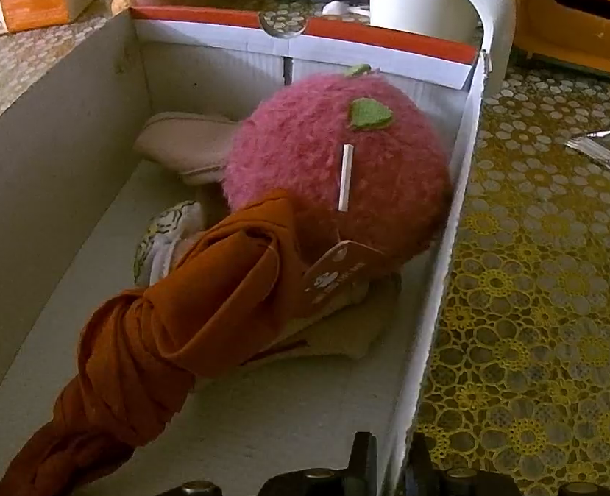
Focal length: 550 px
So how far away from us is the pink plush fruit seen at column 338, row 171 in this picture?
The depth is 20.3 cm.

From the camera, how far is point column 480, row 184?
Approximately 35.3 cm.

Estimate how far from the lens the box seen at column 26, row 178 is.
Approximately 23.9 cm.

